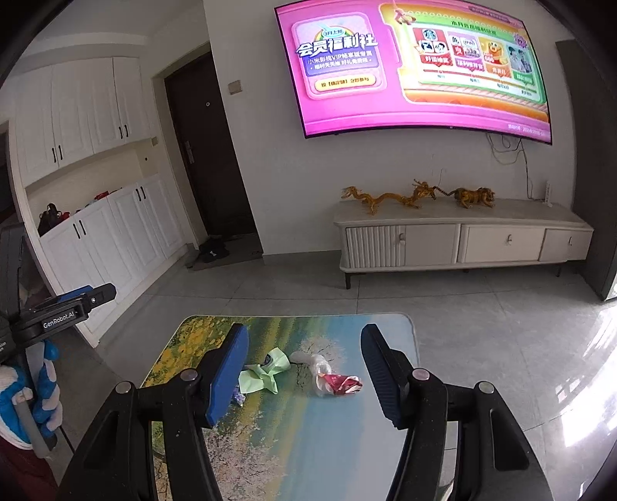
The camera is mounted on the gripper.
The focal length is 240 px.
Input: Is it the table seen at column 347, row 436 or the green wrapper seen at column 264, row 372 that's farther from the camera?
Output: green wrapper
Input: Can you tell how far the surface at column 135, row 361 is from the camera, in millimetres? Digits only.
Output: 1116
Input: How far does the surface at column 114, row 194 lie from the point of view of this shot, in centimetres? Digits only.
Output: 145.6
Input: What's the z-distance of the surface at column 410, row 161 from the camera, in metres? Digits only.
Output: 1.094
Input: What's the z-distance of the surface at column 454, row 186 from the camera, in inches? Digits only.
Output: 43.0
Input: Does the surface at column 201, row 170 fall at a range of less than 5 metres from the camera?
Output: yes
